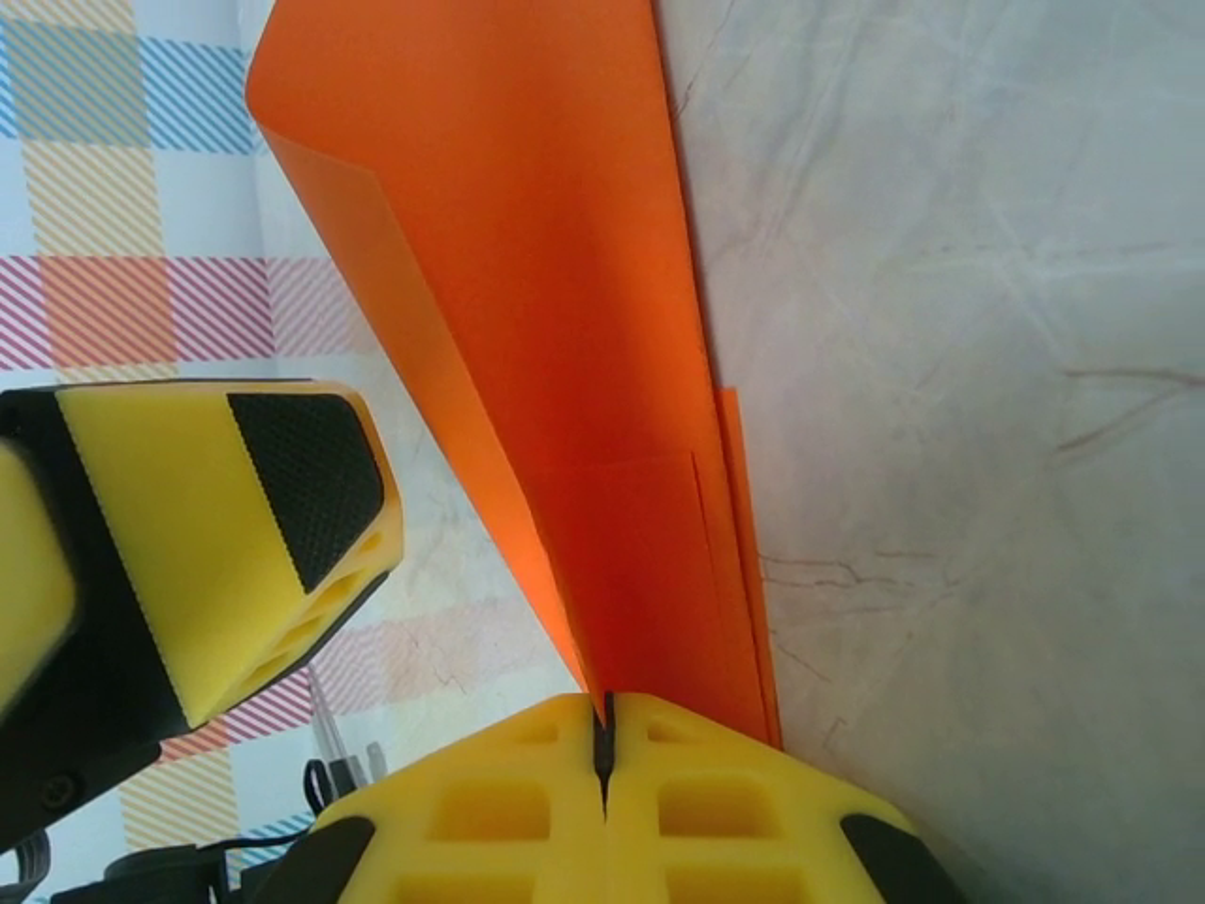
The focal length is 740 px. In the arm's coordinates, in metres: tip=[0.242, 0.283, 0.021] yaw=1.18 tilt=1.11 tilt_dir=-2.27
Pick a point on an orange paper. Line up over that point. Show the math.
Orange paper: at (475, 149)
Going straight down, the gripper lands at: (688, 709)
Gap right in the picture ≈ -0.018 m
Gap up in the picture ≈ 0.073 m
Picture right, in the arm's axes = (cos(yaw), sin(yaw)) = (cos(1.18), sin(1.18)) = (0.381, 0.925)
Picture up, in the arm's axes = (-sin(yaw), cos(yaw)) = (-0.925, 0.381)
Move = gap right × picture right + gap up × picture up = -0.018 × (0.381, 0.925) + 0.073 × (-0.925, 0.381) = (-0.074, 0.011) m
Target = tip + move = (0.242, 0.283) + (-0.074, 0.011) = (0.168, 0.294) m
Length of the move = √((-0.074)² + 0.011²) = 0.075 m
Lined up already (within 0.02 m)? 0.075 ≥ 0.02, so no
